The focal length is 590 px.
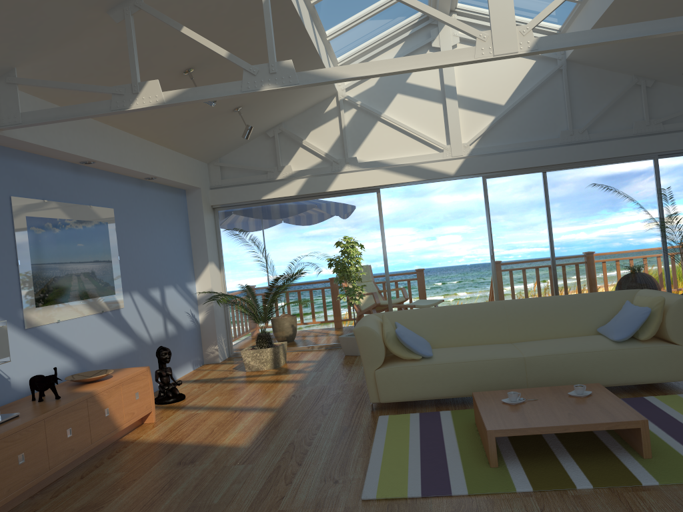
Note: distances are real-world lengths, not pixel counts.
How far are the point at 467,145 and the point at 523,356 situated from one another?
146 inches

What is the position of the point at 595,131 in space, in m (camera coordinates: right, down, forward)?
(3.08, -1.52, 7.17)

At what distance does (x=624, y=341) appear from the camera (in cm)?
429

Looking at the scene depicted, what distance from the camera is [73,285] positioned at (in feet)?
15.7

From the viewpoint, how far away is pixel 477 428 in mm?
3691

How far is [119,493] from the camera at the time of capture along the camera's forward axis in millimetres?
3319

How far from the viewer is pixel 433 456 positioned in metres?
3.34

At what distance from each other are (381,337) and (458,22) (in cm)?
226

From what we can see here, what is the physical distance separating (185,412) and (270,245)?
309 centimetres

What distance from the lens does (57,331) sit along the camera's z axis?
14.9 feet

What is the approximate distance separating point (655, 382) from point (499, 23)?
2674mm

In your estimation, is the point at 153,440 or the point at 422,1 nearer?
the point at 153,440

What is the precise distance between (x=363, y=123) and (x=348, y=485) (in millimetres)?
5298

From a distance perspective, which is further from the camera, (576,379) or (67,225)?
(67,225)

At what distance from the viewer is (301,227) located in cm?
766

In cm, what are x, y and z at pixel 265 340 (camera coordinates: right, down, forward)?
(-85, 95, 668)

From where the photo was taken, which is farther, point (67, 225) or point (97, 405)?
point (67, 225)

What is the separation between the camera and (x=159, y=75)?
481 cm

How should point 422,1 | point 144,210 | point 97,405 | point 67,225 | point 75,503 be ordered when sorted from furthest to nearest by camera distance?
1. point 422,1
2. point 144,210
3. point 67,225
4. point 97,405
5. point 75,503

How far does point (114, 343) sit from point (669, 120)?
6666 millimetres

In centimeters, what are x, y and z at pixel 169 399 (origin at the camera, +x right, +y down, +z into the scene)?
(-158, 131, 540)

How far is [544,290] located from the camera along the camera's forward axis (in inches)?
286

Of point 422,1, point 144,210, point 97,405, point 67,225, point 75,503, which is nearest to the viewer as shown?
point 75,503
